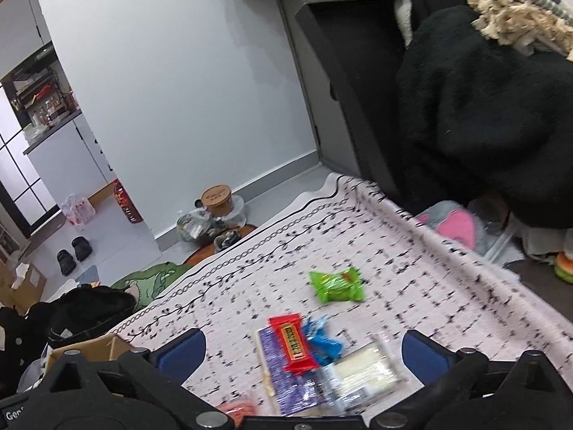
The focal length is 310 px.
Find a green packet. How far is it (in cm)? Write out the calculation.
Pixel: (337, 285)
Endpoints: (312, 288), (362, 283)
Size in pixels = √((362 − 312)² + (288 − 283)²) = 50 px
True size ≈ 5.9 cm
Depth = focal length × true size / size in pixels = 310 × 5.9 / 50 = 36.6 cm
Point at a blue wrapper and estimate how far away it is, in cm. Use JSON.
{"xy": [323, 339], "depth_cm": 30.8}
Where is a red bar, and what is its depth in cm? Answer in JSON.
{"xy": [292, 345], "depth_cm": 28.6}
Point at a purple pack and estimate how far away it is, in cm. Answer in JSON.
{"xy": [290, 381], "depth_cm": 27.8}
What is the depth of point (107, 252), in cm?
148.9
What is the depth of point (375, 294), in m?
0.351
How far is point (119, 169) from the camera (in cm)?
109.3
